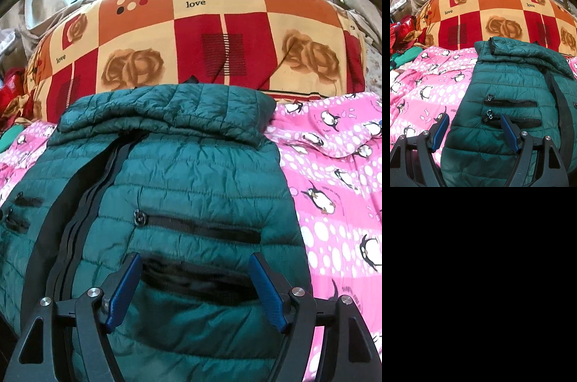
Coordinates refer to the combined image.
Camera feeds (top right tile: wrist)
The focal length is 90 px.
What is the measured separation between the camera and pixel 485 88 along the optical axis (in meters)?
0.191

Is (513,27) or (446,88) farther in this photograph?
(513,27)

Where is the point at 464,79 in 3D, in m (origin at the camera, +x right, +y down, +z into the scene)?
(-0.054, -0.040, 0.243)

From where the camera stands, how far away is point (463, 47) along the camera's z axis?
43.5 cm

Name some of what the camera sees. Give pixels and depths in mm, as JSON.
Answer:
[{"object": "red-orange checked rose quilt", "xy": [490, 21], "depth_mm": 369}]

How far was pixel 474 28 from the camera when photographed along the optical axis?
39.6 centimetres

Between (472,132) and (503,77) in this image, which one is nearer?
(472,132)

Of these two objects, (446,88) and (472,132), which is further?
(446,88)

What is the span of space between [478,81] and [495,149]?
0.492ft

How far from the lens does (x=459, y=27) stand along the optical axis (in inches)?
15.92

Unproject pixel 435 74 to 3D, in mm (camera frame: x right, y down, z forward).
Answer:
(-188, -77, 308)

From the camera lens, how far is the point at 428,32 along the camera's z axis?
399mm

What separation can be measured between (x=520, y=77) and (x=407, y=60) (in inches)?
19.10

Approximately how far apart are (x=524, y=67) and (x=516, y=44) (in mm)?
110

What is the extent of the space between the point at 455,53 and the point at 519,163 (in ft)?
1.481

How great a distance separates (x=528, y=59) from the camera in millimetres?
248

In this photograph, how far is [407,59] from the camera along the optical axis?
0.288 meters

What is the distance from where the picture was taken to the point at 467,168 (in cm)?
9.4
